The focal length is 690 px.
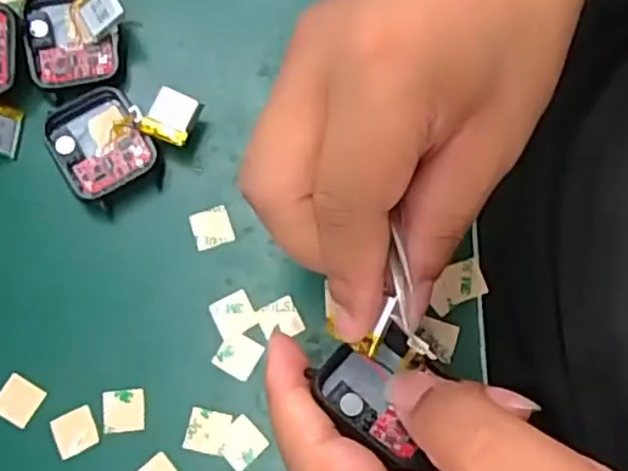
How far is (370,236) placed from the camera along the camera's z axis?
0.189 m

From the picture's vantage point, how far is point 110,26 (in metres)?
0.290

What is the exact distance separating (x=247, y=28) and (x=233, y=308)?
0.127 m

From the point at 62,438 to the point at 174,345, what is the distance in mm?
53

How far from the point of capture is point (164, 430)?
0.258 metres

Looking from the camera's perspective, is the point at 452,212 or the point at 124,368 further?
the point at 124,368

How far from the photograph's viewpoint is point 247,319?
26.9cm

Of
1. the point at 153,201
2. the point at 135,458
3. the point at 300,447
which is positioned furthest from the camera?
the point at 153,201

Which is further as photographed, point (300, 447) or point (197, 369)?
point (197, 369)

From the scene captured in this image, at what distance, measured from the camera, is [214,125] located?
0.966ft

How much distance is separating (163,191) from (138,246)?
0.025 meters

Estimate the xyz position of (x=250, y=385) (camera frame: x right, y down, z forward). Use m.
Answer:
(-0.024, 0.057, 0.261)

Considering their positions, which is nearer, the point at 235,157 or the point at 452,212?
the point at 452,212

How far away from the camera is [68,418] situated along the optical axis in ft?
0.854

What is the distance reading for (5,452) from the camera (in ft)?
0.846

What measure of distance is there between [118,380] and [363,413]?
0.104 metres

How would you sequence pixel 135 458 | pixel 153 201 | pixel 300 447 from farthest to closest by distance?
pixel 153 201, pixel 135 458, pixel 300 447

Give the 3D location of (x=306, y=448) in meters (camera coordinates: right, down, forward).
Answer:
(-0.002, 0.061, 0.197)

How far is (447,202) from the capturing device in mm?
207

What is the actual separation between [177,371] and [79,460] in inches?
1.85

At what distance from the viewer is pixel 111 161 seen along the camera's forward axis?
28.0 cm

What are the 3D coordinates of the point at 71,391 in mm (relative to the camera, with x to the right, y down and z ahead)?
(-92, 59, 263)

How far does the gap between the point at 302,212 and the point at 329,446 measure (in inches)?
2.66
